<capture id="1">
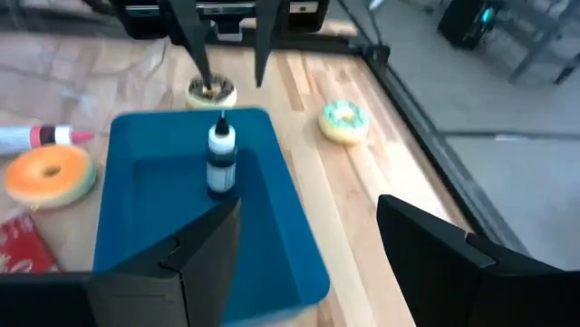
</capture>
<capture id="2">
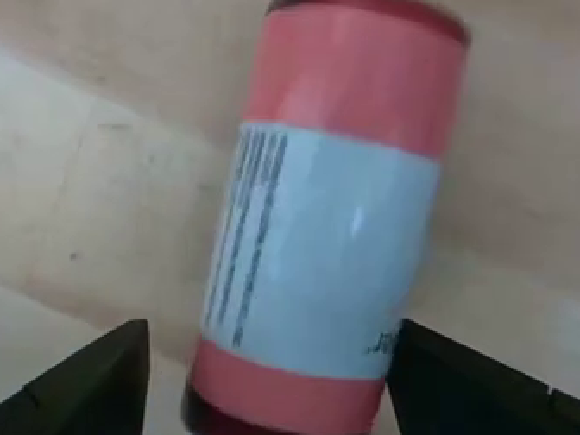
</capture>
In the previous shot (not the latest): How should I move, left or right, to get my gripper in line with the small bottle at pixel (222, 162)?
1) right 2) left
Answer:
2
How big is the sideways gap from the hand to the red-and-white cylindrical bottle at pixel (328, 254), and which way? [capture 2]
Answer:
0.6 cm to the right
